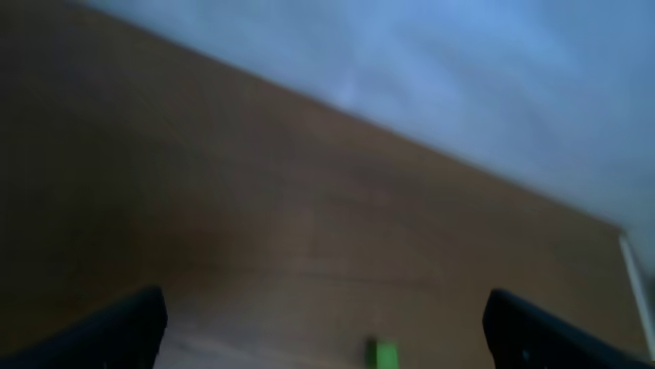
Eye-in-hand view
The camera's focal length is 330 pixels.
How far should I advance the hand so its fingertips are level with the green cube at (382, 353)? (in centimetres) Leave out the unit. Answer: 18.5
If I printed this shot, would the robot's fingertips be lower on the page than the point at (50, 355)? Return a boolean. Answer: false
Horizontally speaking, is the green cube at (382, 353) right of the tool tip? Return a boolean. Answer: true
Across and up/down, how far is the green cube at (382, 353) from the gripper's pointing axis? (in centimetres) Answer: 5.9 to the right / 26.6 down
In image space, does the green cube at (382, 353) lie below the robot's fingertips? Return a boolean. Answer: true
